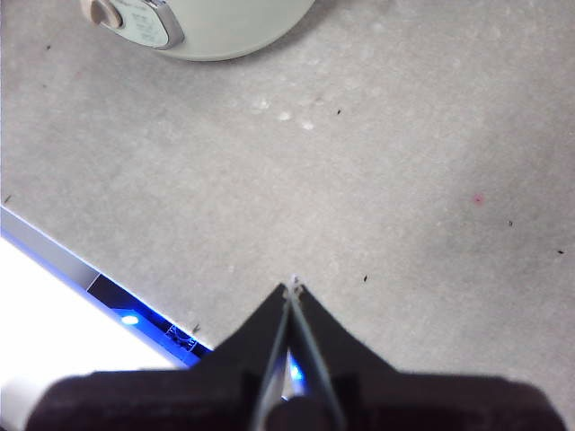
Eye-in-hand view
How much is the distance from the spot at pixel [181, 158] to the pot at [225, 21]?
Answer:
Close to 5.2 in.
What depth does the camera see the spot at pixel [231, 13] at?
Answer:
It's about 13.0 in away.
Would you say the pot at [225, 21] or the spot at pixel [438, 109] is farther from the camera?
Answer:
I'd go with the spot at pixel [438, 109].
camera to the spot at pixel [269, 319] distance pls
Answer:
About 4.0 in from the camera.
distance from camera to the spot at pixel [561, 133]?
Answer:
15.9 in, roughly.
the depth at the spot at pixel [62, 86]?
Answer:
Roughly 16.1 in.
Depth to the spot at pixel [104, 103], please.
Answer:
Approximately 16.0 in.
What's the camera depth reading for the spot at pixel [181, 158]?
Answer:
I'd say 15.7 in.
